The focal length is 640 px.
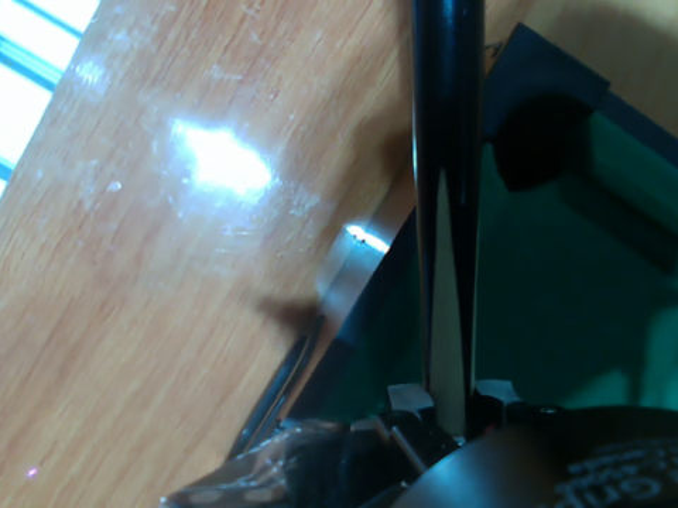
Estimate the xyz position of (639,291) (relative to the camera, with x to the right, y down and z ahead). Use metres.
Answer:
(0.120, 0.015, 0.257)

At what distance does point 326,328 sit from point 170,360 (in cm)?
8.8

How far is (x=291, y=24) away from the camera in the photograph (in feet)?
0.929

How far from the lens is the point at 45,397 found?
0.981 ft

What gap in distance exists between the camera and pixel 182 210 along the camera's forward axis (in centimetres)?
29.1

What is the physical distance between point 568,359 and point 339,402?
0.098 meters

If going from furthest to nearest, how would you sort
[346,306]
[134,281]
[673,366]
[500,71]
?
[134,281]
[673,366]
[346,306]
[500,71]

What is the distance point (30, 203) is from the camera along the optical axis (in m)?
0.286

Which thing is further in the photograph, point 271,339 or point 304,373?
point 271,339

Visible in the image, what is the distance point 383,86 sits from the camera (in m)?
0.290

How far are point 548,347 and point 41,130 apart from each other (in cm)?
23.6

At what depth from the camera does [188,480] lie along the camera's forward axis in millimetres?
310

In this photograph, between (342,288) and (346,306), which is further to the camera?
(342,288)

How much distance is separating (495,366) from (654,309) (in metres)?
0.068

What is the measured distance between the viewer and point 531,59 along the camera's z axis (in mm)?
219

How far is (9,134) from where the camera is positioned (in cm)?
28.3

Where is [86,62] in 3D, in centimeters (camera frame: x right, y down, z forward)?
(-10.9, -8.3, 27.9)

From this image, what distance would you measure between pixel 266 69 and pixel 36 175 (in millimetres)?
112

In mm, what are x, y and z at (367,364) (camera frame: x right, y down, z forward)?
(11, 41, 235)

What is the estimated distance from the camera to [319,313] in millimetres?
299

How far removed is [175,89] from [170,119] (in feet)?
0.043

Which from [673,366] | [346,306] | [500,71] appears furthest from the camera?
[673,366]

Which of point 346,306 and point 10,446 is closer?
point 346,306
